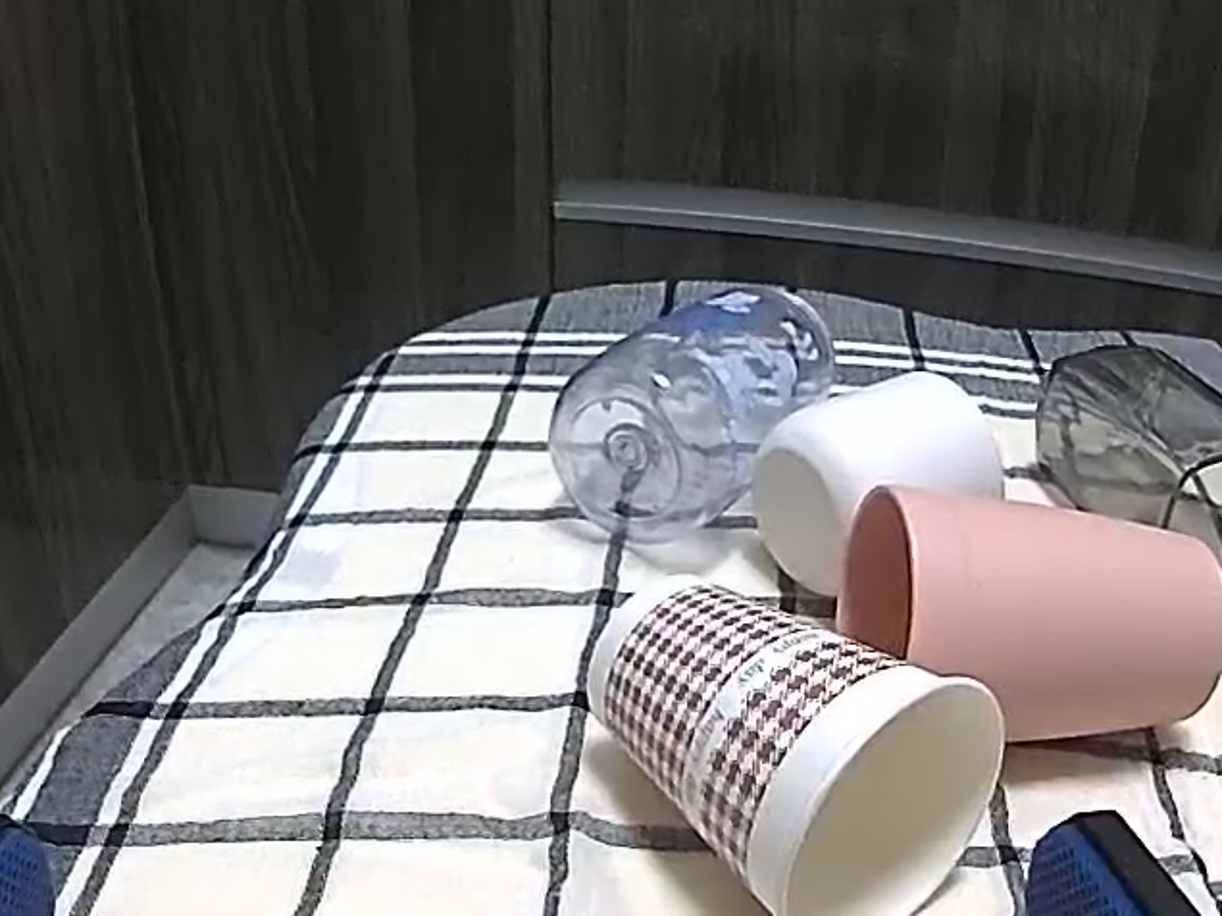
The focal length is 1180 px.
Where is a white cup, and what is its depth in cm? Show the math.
Position in the image: (920, 426)
Edge pixels: (762, 535), (978, 405)
Size in the image = √((978 − 762)² + (535 − 405)²) = 252 px
Physical size ≈ 8.5 cm
Depth = focal length × physical size / size in the image = 1180 × 8.5 / 252 = 39.8 cm
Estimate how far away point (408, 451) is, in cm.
47.8
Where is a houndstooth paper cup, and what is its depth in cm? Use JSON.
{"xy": [836, 774], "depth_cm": 23.4}
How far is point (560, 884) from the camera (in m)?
0.29
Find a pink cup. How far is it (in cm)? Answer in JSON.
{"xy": [1092, 626], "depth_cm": 29.4}
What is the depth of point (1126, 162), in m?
0.82
